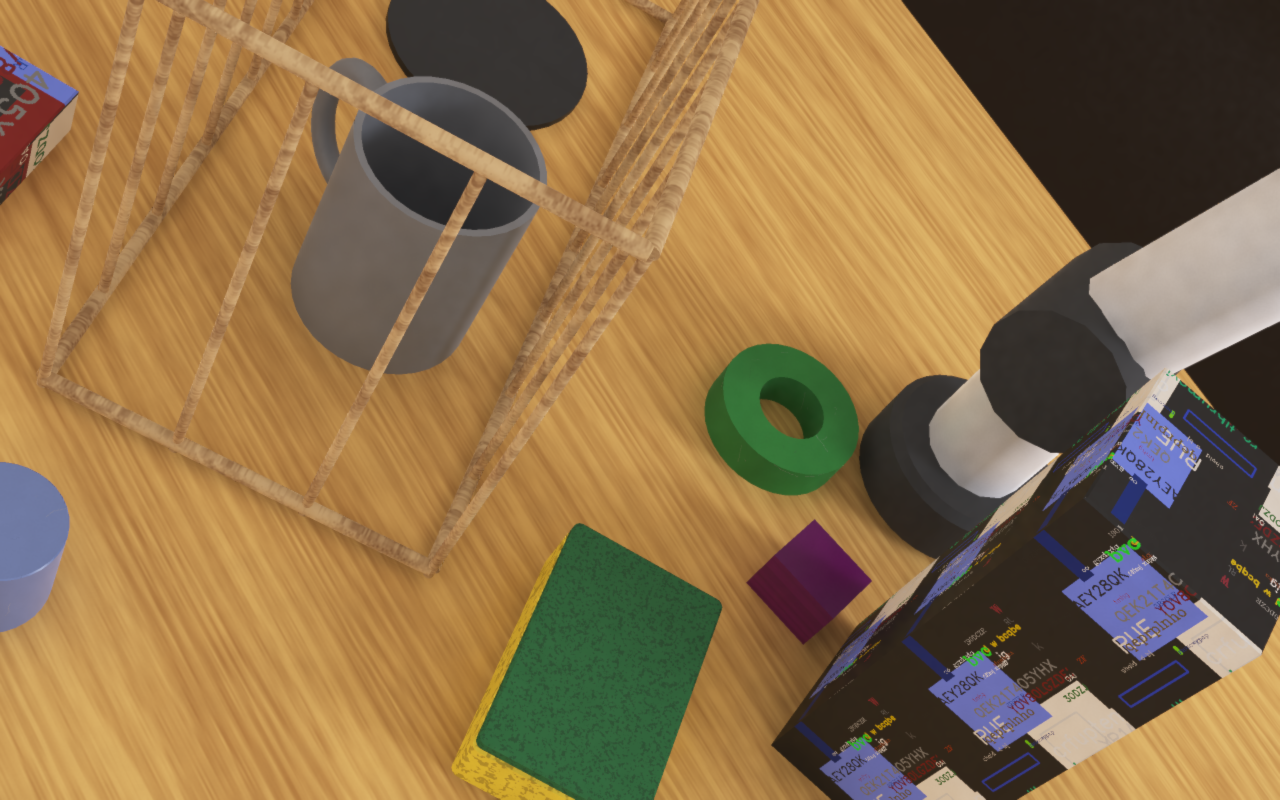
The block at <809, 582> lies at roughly 0.676 metres from the camera.
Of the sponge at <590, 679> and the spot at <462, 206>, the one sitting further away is the sponge at <590, 679>.
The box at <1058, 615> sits 0.534 metres from the camera.
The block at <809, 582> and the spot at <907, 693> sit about 0.091 metres from each other.
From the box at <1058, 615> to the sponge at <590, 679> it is 0.169 metres.
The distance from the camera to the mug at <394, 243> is 0.613 metres.
